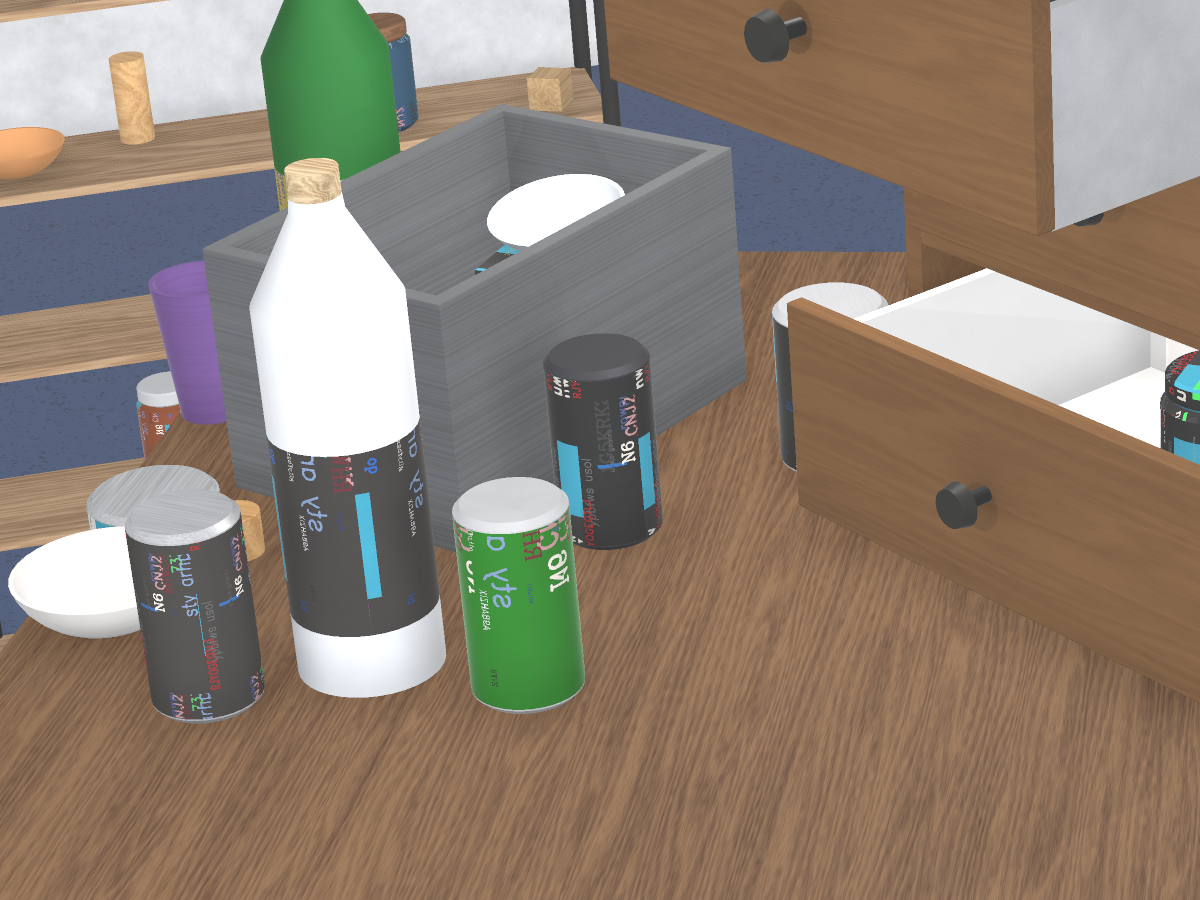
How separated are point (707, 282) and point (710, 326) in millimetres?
32

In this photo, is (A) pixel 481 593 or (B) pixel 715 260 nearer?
(A) pixel 481 593

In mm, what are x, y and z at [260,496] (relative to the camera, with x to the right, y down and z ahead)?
(-223, 31, 2187)

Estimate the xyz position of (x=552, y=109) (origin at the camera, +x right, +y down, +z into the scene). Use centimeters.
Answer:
(-4.7, -33.5, 328.1)

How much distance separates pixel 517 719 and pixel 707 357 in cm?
43.3

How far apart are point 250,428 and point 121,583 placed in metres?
0.153

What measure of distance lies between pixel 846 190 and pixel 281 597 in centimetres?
258.9

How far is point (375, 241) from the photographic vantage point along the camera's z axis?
7.370ft

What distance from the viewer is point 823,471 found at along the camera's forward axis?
2044 mm

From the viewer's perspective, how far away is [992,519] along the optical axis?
1.919m

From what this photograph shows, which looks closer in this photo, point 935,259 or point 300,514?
point 300,514

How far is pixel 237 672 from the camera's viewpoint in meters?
1.911

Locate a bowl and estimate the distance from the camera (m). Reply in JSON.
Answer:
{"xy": [548, 207], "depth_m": 2.260}

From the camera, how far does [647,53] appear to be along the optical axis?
1.848 metres

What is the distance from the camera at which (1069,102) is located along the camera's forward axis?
161.1 centimetres

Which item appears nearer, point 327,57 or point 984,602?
point 984,602

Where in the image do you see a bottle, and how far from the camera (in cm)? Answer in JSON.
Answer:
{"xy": [345, 449], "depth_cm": 186.5}

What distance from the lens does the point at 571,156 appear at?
2.300 meters

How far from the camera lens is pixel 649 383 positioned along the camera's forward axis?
2.050 meters
